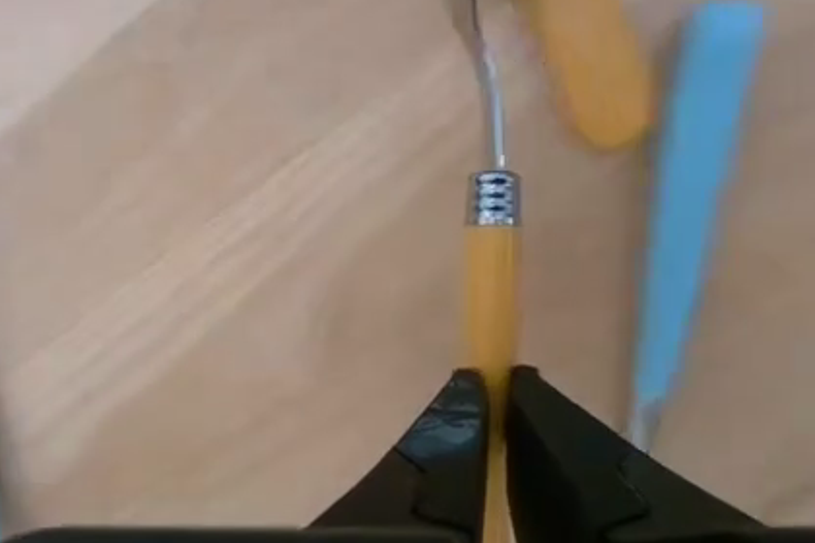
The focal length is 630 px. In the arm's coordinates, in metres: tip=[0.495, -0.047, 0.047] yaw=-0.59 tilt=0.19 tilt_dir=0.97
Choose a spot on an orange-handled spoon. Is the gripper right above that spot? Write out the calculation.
Orange-handled spoon: at (488, 307)
Where the gripper would land: (468, 340)
Gap right in the picture ≈ 0.000 m
Gap up in the picture ≈ 0.018 m
Picture right, in the arm's axes = (cos(yaw), sin(yaw)) = (cos(-0.59), sin(-0.59)) = (0.831, -0.556)
Picture up, in the arm's axes = (-sin(yaw), cos(yaw)) = (0.556, 0.831)
Move = gap right · picture right + gap up · picture up = 0.000 · (0.831, -0.556) + 0.018 · (0.556, 0.831) = (0.010, 0.015) m
Goal = tip + move = (0.495, -0.047) + (0.010, 0.015) = (0.505, -0.032) m
Length of the move = √(0.010² + 0.015²) = 0.018 m
Lined up (within 0.02 m)? 0.018 < 0.02, so yes
